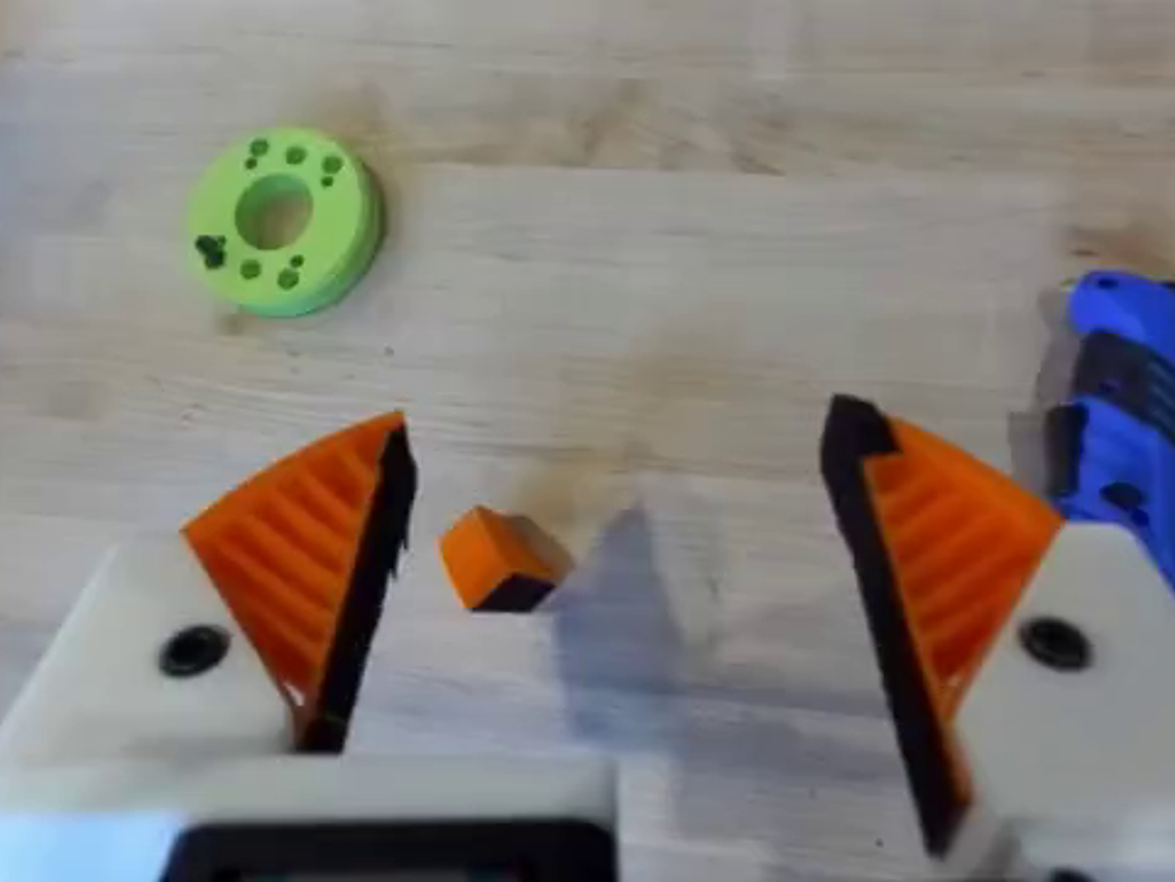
How much distance separates the camera from the green round disc? I need it in mm. Leave out the unit.
Answer:
423
How about the green round disc, does it exceed 50 mm across? Answer yes or no.
Answer:
yes
